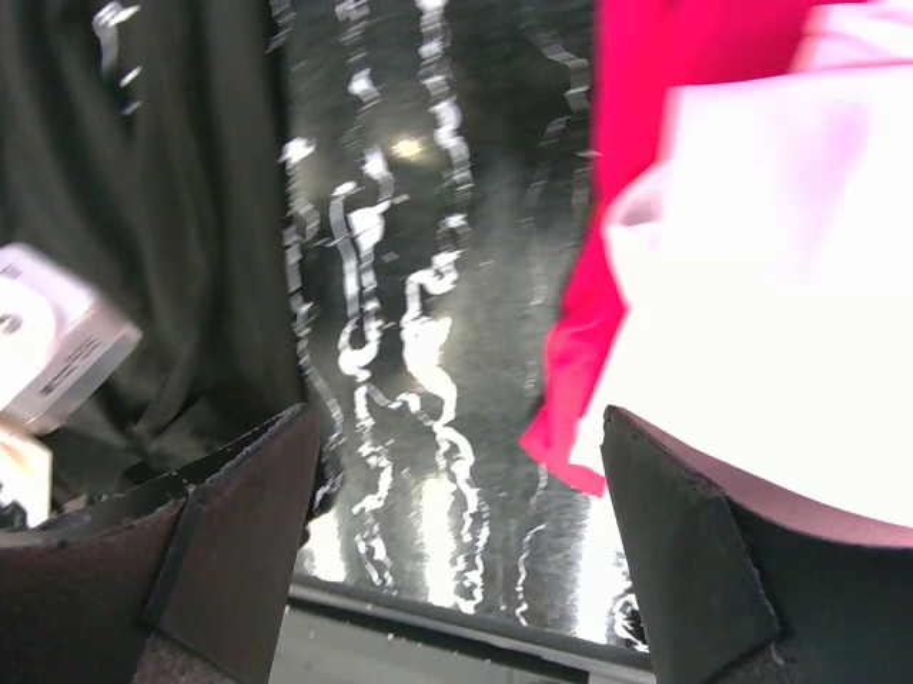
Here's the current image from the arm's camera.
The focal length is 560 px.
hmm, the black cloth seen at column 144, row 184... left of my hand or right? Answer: left
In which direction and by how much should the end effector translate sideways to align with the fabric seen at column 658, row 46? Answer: right: 63mm
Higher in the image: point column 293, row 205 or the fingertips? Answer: point column 293, row 205
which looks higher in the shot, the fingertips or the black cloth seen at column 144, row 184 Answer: the black cloth seen at column 144, row 184
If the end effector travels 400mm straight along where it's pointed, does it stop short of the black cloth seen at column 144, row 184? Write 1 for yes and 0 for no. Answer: 0
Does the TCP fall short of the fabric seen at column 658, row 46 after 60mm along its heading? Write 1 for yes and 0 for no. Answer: 1
